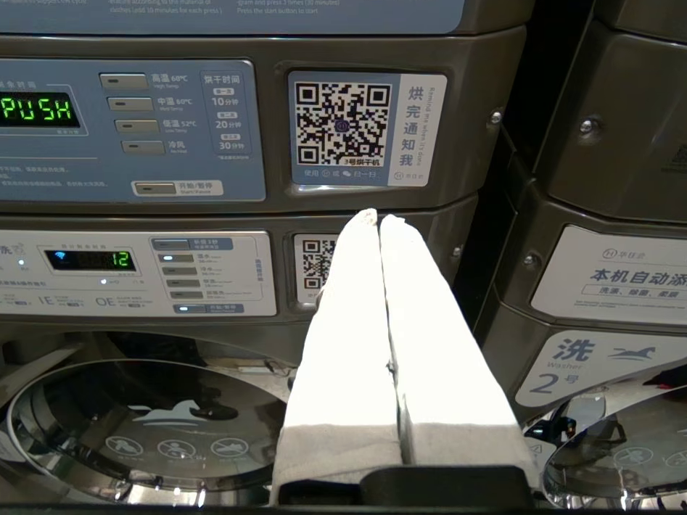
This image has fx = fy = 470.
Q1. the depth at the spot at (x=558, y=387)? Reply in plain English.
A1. Judging by eye, the spot at (x=558, y=387) is 54.8 cm from the camera.

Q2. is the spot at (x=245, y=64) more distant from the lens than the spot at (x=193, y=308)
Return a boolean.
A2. false

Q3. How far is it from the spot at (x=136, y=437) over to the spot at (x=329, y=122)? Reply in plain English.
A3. Between the spot at (x=136, y=437) and the spot at (x=329, y=122), the distance is 55.2 cm.

